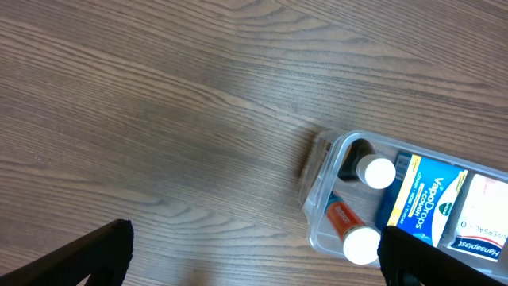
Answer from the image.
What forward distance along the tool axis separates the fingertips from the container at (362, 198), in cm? Approx. 22.5 cm.
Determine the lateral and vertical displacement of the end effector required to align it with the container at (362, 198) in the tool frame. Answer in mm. Shift 153 mm right and 159 mm down.
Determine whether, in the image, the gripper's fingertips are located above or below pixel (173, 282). The gripper's fingertips appear above pixel (173, 282) in the image.
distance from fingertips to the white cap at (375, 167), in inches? approx 7.1 in
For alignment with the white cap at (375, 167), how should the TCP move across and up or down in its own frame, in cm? Shift 11.1 cm right and 5.1 cm down.
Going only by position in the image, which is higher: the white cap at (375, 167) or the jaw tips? The white cap at (375, 167) is higher in the image.
